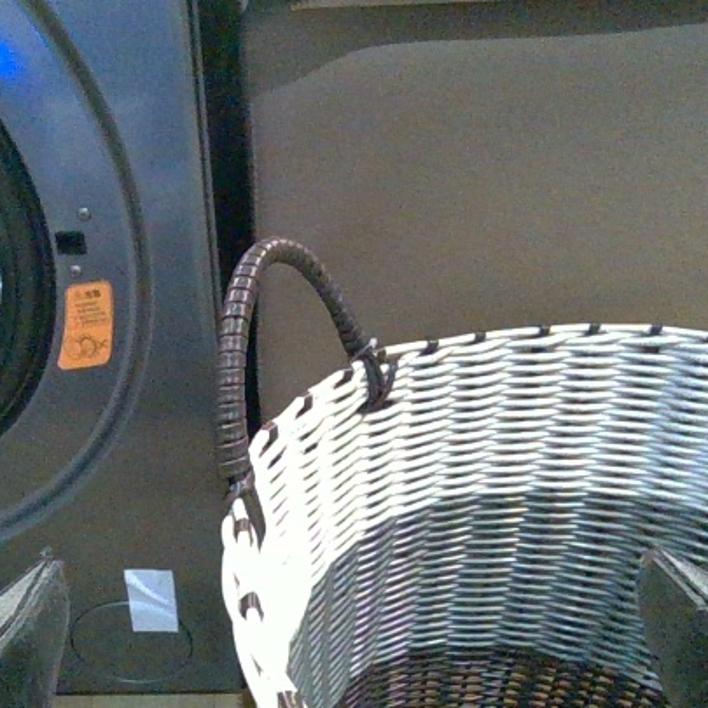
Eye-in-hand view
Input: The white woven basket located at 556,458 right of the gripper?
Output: yes
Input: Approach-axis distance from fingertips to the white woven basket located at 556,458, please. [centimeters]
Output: Approx. 31.3cm.
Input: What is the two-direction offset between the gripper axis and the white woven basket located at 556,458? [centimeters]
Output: Right 17.9cm, down 19.1cm.
